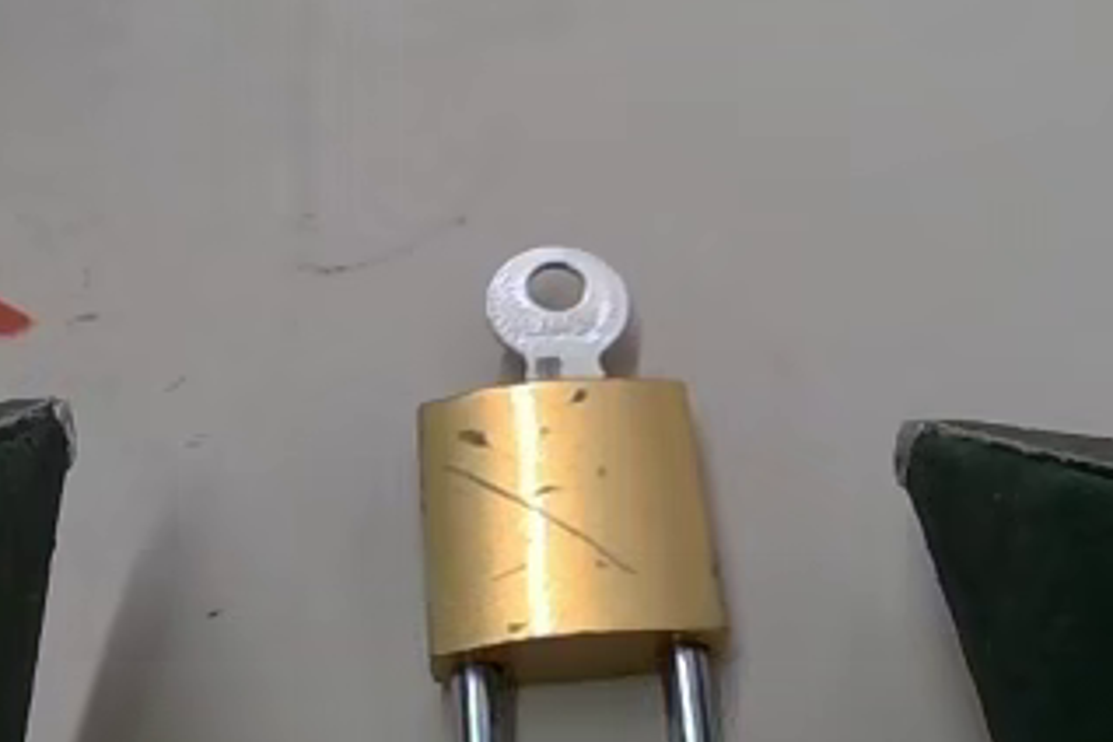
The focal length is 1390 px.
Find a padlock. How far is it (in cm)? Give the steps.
Position in the image: (561, 488)
Opposite edges: (429, 595), (712, 550)
Size in pixels = √((712 − 429)² + (595 − 550)²) = 287 px
Actual size ≈ 2.2 cm
Depth = focal length × actual size ÷ size in pixels = 1390 × 2.2 ÷ 287 = 10.7 cm
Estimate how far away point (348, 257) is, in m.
0.130
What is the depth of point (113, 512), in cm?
11.6
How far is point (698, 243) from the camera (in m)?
0.126
